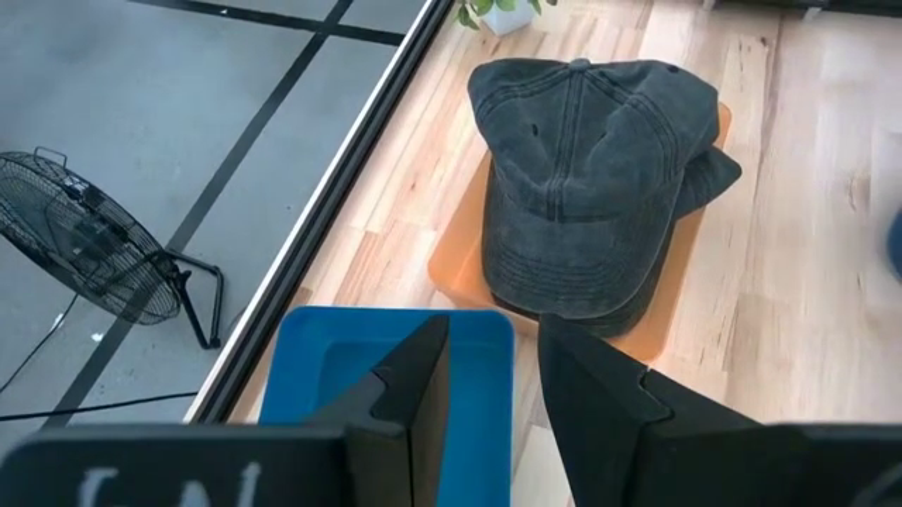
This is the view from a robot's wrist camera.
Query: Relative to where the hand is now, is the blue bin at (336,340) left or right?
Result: left
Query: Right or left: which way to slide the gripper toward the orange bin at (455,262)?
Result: left
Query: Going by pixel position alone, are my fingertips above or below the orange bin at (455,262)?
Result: below
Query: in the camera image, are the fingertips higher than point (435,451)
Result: yes
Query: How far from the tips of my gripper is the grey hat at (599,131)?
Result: 286 millimetres
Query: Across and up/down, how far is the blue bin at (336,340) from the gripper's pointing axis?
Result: left: 119 millimetres, down: 156 millimetres
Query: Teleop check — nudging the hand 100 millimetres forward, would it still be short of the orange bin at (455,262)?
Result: yes
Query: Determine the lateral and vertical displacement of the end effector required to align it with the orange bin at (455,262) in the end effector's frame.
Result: left: 10 millimetres, down: 82 millimetres
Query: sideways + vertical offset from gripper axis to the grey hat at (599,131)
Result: right: 100 millimetres, up: 28 millimetres
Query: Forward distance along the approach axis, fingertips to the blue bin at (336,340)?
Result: 268 millimetres
